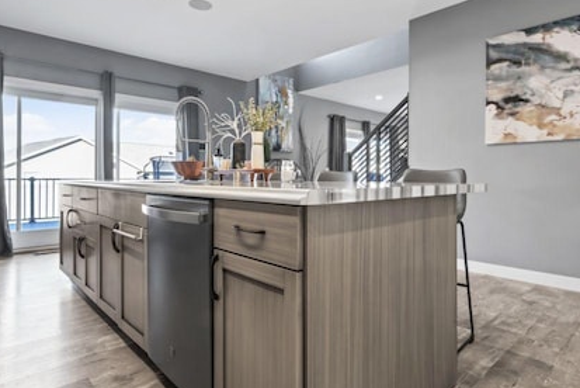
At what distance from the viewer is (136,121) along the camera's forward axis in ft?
19.5

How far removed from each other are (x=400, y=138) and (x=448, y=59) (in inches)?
61.6

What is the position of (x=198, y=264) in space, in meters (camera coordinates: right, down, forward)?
(-0.31, 0.24, 1.33)

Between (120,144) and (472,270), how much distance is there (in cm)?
500

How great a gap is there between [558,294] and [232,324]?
113 inches

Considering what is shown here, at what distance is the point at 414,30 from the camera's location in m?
4.00

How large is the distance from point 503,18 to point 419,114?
121cm

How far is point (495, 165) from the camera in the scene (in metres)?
3.44

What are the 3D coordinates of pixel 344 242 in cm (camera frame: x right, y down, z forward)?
(16, 13, 103)

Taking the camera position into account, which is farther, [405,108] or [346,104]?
[346,104]

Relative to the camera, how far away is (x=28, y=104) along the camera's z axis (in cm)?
502

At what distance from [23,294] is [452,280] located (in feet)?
10.6

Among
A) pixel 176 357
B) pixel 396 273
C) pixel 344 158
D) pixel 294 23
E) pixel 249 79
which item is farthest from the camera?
pixel 344 158

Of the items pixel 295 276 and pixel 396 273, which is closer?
pixel 295 276

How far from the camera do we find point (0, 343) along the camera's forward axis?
88.3 inches

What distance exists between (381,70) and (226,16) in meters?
2.74

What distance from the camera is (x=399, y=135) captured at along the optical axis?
5.20 metres

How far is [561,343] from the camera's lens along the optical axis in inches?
78.2

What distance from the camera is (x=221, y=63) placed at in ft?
19.3

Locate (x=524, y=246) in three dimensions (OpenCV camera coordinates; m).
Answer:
(2.14, 0.48, 3.25)

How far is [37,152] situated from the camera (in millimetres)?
5182

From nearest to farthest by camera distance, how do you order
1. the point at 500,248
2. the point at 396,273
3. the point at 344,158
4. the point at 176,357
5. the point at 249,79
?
the point at 396,273 → the point at 176,357 → the point at 500,248 → the point at 249,79 → the point at 344,158

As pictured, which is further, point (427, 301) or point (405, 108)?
point (405, 108)
